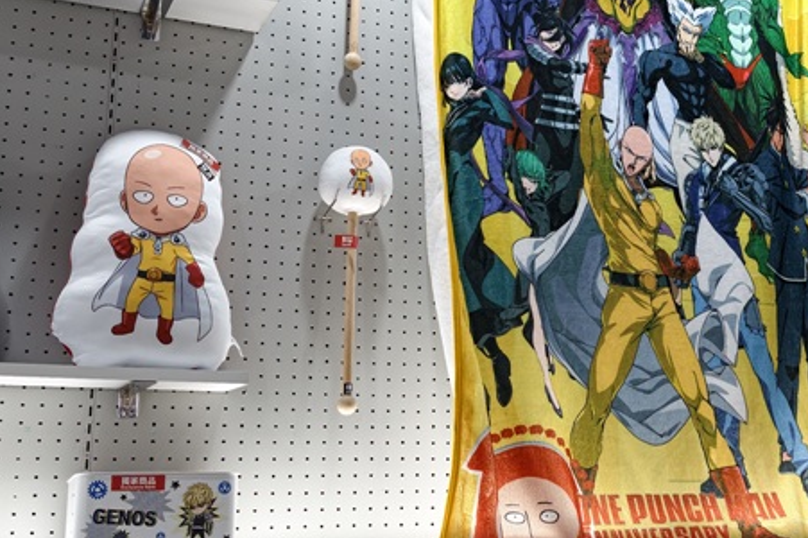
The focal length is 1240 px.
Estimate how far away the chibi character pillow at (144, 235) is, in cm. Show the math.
Opposite edges: (144, 130), (144, 367)
Physical size ≈ 34.2 cm
Apparent size = 367 - 130 = 237 px
Distance = focal length · physical size / apparent size = 1240 · 34.2 / 237 = 178.9 cm
